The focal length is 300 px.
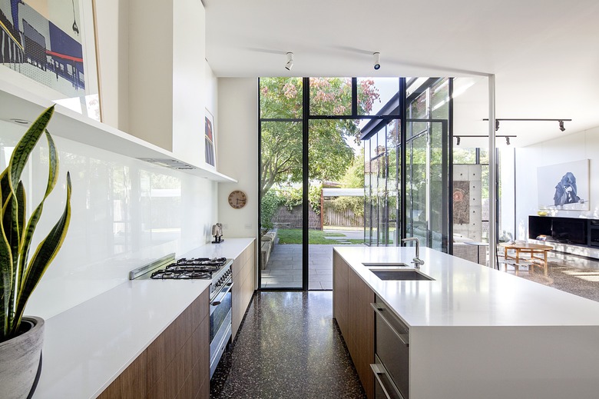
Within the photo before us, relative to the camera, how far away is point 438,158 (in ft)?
14.5

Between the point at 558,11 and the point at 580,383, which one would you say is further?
the point at 558,11

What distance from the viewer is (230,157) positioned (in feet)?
15.4

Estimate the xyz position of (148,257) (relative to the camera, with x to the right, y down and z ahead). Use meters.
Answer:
(-1.15, 0.44, 2.32)

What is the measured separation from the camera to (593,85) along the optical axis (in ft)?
14.2

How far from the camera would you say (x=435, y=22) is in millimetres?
2709

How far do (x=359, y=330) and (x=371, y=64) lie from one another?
2.88m

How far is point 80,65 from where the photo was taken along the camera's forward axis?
144cm

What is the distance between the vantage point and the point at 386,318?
1.63 meters

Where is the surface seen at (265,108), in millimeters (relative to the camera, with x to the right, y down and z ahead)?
(-536, -1434, 4781)

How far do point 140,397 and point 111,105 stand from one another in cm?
148

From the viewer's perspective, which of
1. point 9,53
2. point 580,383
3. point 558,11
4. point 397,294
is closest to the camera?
point 9,53

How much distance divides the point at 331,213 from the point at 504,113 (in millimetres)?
3947

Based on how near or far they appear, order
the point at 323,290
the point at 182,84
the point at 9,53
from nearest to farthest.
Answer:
the point at 9,53, the point at 182,84, the point at 323,290

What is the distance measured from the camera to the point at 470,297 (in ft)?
5.54

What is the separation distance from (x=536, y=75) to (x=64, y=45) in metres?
4.89

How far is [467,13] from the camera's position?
2570 mm

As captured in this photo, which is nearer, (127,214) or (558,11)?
(127,214)

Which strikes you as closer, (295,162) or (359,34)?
(359,34)

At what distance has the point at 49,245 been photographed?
0.82 meters

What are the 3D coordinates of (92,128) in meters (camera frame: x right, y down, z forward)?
(-0.78, -0.27, 1.15)

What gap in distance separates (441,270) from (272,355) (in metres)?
1.64

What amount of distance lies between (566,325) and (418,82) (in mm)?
4150
